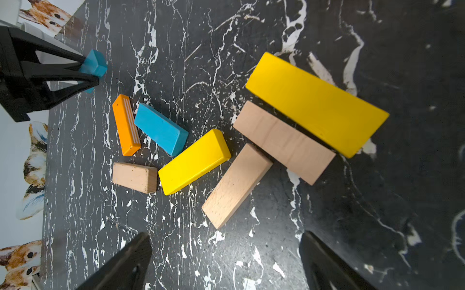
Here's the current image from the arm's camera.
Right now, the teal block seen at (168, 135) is 5.2 in from the gripper tips.
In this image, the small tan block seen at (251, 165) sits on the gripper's right.
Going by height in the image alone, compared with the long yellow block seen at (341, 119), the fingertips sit lower.
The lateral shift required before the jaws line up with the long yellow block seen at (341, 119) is 2.8 in to the right.
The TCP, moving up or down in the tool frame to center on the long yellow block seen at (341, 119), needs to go 2.2 in up.
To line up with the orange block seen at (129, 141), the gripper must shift left.
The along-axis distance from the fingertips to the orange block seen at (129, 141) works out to 5.8 in.
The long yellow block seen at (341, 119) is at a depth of 4.0 in.
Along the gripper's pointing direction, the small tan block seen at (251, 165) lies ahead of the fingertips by 2.0 in.
